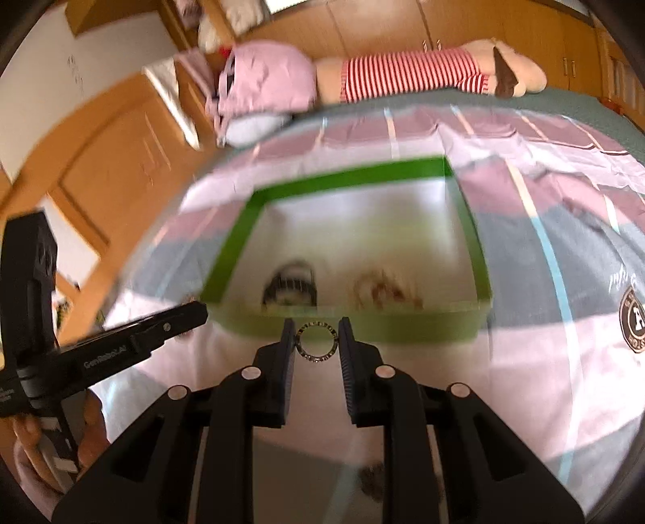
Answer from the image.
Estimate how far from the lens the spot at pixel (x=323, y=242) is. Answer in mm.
338

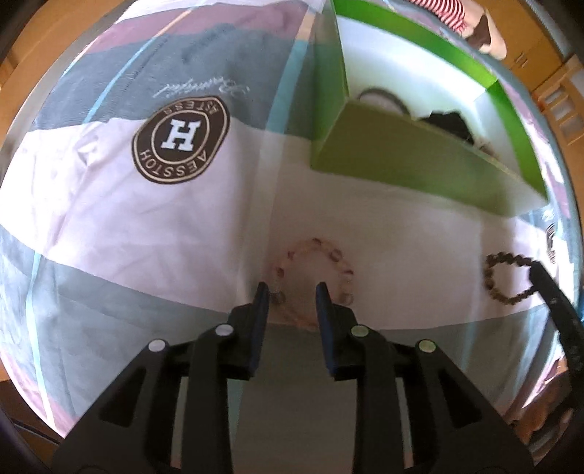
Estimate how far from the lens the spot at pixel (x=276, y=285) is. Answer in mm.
133

